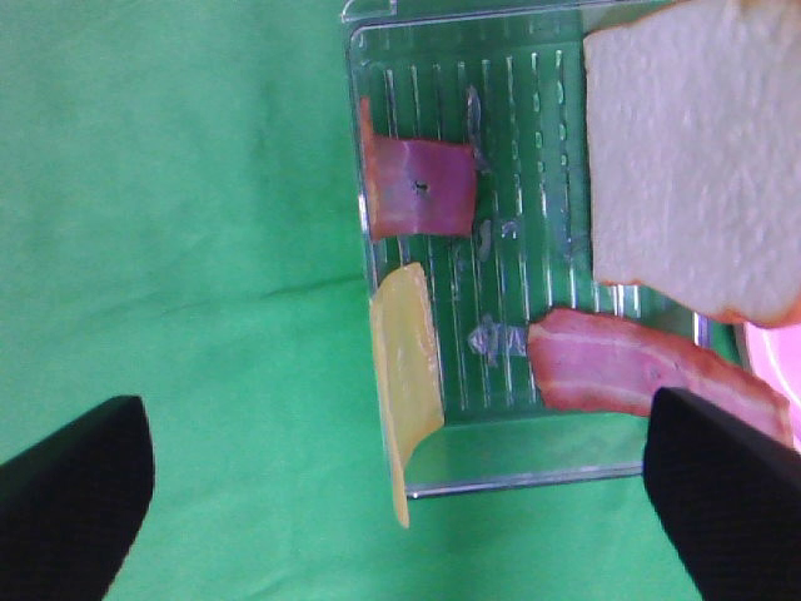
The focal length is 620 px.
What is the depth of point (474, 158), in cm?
28.1
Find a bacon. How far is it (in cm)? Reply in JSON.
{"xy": [593, 362], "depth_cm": 29.6}
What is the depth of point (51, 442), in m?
0.10
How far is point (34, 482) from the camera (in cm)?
8.5
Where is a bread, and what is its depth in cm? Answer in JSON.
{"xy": [693, 87], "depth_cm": 20.2}
